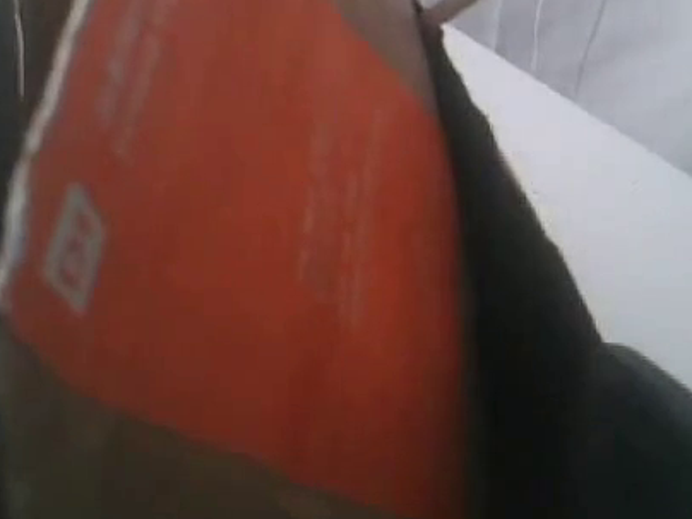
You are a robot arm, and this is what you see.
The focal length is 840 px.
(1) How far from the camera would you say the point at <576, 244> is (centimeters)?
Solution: 41.3 cm
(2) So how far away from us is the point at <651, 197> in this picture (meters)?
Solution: 0.432 m
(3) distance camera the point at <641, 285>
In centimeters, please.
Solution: 39.9 cm
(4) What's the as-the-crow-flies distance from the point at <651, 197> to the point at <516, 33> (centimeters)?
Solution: 24.9 cm
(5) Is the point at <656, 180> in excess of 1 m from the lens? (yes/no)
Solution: No
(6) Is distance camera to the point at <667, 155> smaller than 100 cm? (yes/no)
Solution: Yes
